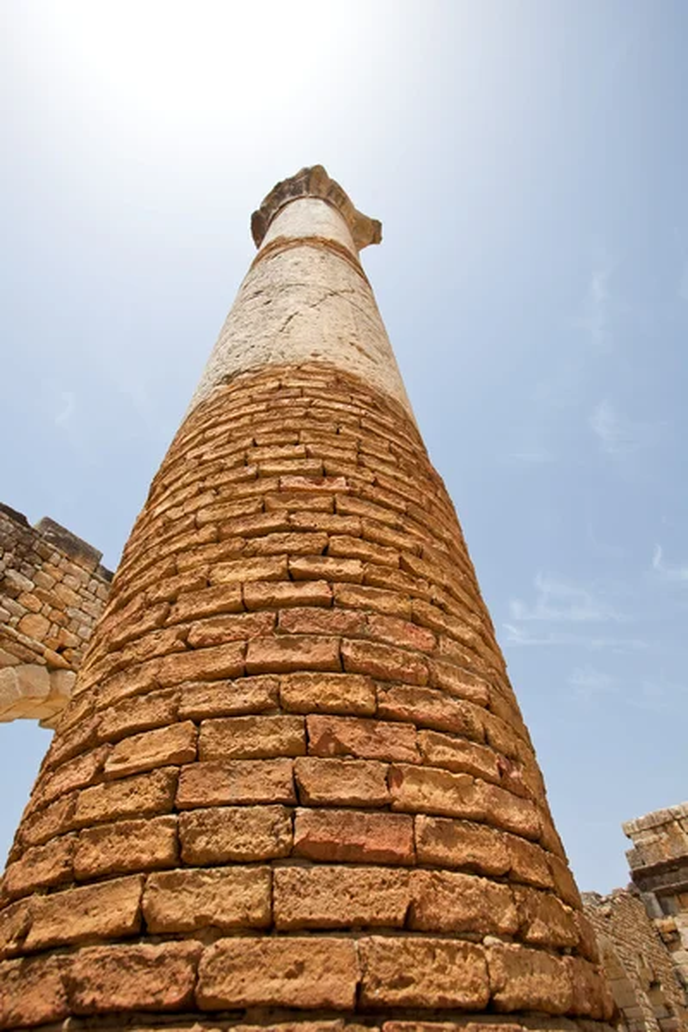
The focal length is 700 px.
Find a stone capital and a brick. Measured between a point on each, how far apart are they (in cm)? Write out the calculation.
Stone capital: pixel (322, 193), depth ≈ 440.8 cm
Brick: pixel (279, 974), depth ≈ 106.9 cm
Offset in the image plane ≈ 272.5 cm
Depth offset = 440.8 − 106.9 = 333.9 cm
Total distance = √(offset in the image plane² + depth offset²) = √(272.5² + 333.9²) = 431.0 cm
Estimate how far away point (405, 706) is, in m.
1.358
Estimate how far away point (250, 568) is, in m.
1.545
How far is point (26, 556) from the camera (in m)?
4.268
